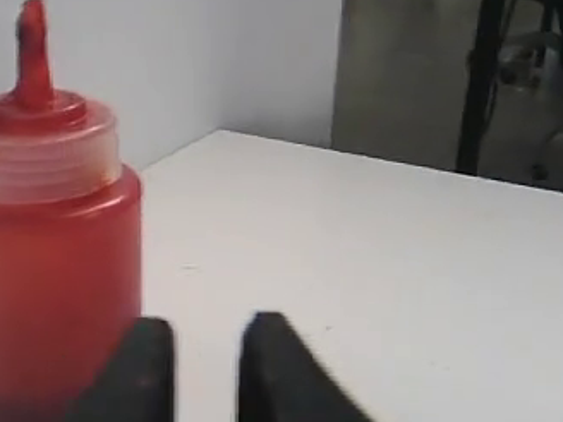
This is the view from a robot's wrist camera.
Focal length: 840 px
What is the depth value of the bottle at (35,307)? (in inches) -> 10.5 in
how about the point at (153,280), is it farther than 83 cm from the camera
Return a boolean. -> false
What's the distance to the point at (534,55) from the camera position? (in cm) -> 365.3 cm
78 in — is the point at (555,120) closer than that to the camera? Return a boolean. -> false
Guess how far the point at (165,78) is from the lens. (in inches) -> 26.9 in
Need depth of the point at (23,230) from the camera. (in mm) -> 257 mm
